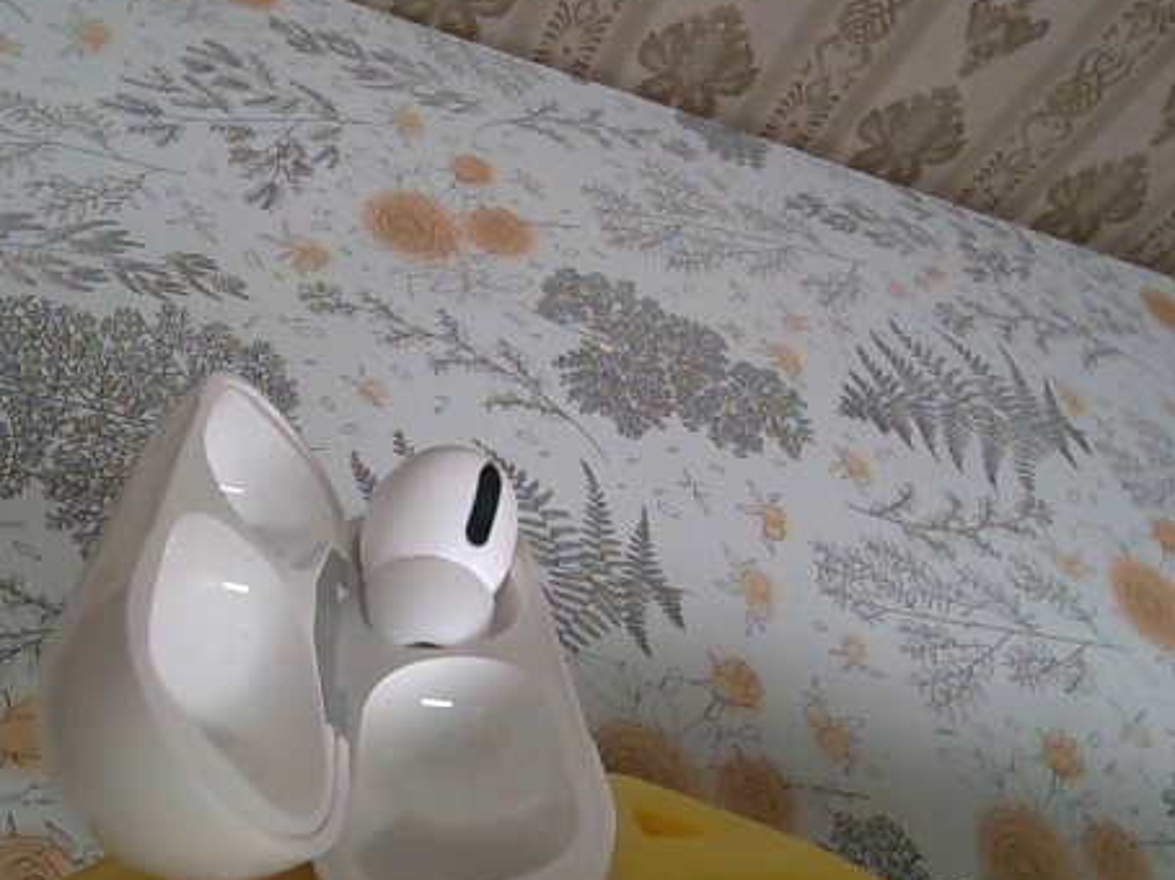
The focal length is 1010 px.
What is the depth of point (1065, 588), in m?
0.43
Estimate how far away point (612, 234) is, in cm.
46.6
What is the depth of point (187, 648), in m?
0.06
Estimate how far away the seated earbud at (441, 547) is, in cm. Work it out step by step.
True size: about 1.4 cm
Opposite edges: (361, 547), (513, 547)
Size in the image = 513 - 361 = 152 px
Distance = focal length * true size / size in the image = 1010 * 1.4 / 152 = 9.3 cm
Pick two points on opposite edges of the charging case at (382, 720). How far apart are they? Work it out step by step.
True size: about 4.0 cm
Opposite edges: (87, 573), (612, 835)
Size in the image = sqrt((612 - 87)^2 + (835 - 573)^2) = 587 px
